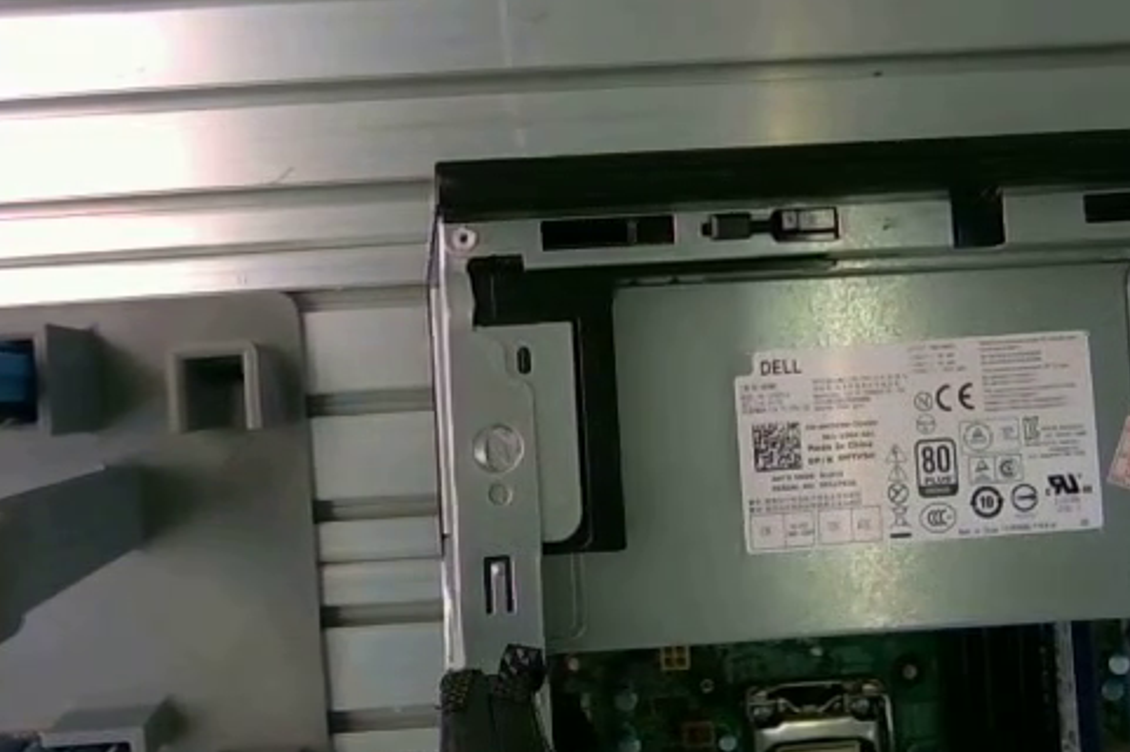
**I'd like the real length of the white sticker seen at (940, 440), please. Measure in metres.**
0.076 m.

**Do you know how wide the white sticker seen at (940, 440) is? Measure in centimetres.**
4.1 cm.

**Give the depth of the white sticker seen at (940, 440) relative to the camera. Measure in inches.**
7.7 in.

